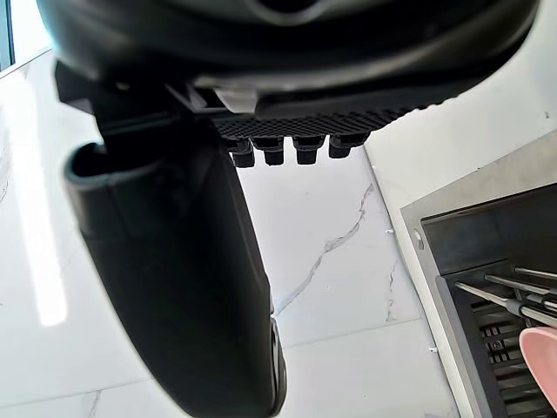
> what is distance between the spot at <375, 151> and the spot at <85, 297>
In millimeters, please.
638
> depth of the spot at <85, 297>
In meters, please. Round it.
0.54
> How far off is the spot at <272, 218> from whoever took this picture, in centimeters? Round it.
50
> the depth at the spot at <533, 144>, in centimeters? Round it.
14
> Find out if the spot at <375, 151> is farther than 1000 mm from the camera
no
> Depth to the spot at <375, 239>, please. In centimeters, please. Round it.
46
